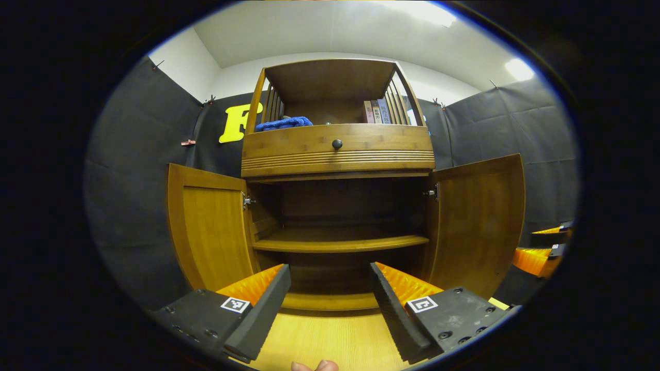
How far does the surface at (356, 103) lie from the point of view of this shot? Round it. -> Roughly 84cm.
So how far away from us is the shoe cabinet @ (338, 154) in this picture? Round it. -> Roughly 43cm.
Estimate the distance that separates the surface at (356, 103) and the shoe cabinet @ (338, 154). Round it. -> Roughly 62cm.
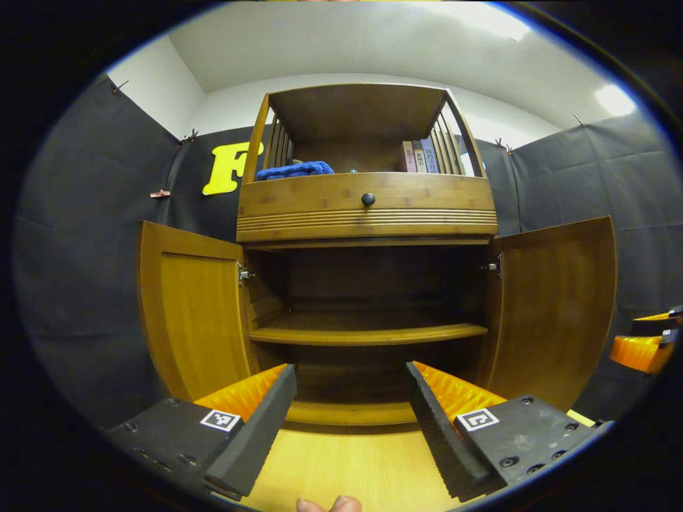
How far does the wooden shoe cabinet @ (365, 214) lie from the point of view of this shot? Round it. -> Roughly 44cm.
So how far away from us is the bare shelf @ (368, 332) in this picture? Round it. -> Roughly 49cm.
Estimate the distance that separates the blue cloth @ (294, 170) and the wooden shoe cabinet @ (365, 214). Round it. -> Roughly 22cm.
